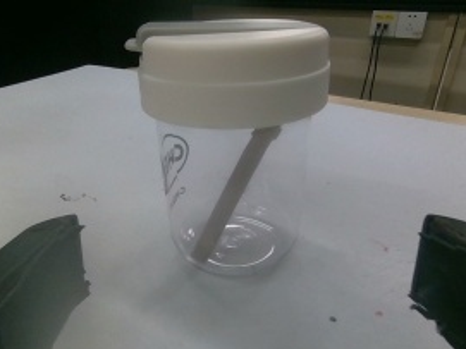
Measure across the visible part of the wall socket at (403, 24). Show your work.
Real span ≈ 16.2 cm
Edge pixels: (372, 23), (423, 26)
Span in pixels = √((423 − 372)² + (26 − 23)²) = 51 px
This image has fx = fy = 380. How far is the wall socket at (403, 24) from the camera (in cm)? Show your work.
Depth = focal length × real span ÷ span in pixels = 380 × 16.2 ÷ 51 = 120.7 cm
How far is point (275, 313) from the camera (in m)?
0.17
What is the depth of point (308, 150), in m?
0.33
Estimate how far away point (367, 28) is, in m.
1.33
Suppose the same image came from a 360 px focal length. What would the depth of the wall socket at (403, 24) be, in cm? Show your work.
Depth = focal length × real span ÷ span in pixels = 360 × 16.2 ÷ 51 = 114.4 cm
